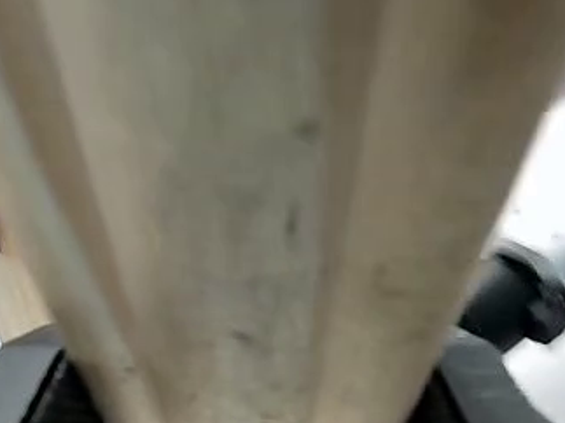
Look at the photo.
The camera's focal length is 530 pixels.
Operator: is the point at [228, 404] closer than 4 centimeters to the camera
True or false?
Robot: false
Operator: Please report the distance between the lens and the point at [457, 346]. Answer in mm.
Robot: I'd say 68 millimeters.
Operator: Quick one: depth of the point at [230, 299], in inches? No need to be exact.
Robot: The depth is 2 inches.
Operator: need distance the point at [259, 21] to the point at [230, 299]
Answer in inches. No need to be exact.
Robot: About 1 inch apart.
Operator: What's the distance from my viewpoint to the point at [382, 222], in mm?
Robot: Somewhere near 54 millimeters.
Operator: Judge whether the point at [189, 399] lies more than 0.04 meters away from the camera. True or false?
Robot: true
